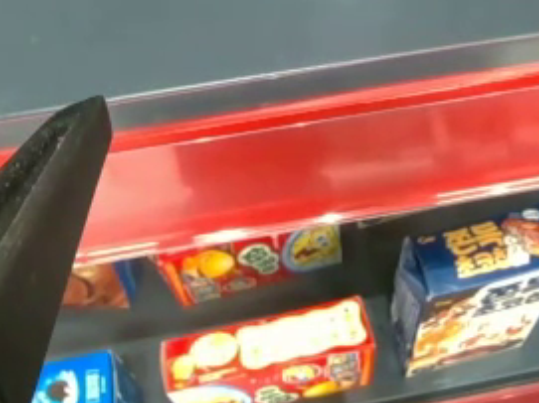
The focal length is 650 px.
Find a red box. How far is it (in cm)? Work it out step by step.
Pixel: (245, 366)
Opposite edges: (165, 387), (372, 337)
Apparent size = √((372 - 165)² + (387 - 337)²) = 213 px
Actual size ≈ 14.9 cm
Distance from the camera = focal length × actual size / apparent size = 650 × 14.9 / 213 = 45.5 cm
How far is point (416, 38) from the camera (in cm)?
19.0
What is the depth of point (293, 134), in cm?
18.3
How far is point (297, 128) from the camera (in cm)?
18.3
